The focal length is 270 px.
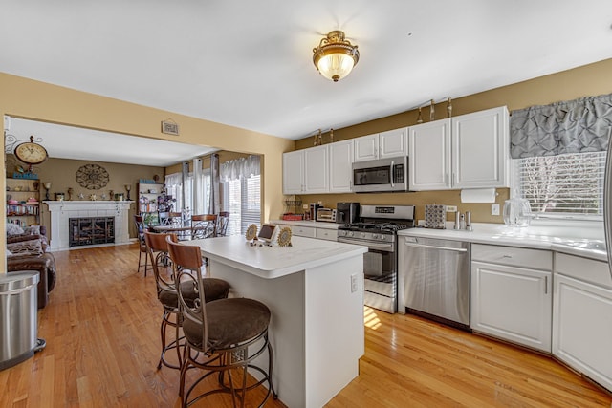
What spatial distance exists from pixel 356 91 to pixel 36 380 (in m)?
3.60

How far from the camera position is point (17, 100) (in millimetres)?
2449

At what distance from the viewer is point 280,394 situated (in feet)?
5.40

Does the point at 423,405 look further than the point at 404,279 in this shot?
No

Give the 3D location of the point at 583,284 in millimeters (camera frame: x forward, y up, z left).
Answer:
(1812, -548, -1896)

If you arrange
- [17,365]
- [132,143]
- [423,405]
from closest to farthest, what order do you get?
1. [423,405]
2. [17,365]
3. [132,143]

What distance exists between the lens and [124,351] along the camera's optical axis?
2.22 meters

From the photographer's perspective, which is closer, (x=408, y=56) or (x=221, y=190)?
(x=408, y=56)

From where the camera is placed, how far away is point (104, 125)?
293 cm

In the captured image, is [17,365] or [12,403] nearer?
[12,403]

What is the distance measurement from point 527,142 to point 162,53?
11.1 feet

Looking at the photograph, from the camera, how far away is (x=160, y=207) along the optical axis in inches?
326

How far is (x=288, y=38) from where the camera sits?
1942mm

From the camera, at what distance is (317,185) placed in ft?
13.9

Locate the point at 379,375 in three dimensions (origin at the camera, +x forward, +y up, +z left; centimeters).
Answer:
(189, -123, -52)

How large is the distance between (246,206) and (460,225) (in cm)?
400

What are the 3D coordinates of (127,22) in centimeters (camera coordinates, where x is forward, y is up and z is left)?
(177, 121, 119)

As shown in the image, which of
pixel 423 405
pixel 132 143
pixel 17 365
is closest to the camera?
pixel 423 405

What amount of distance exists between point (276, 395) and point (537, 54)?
324cm

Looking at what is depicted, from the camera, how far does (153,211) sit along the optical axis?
8648 mm

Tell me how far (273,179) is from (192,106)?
1.80 meters

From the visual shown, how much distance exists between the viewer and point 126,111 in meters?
3.09

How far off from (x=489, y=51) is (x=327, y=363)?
8.59 ft
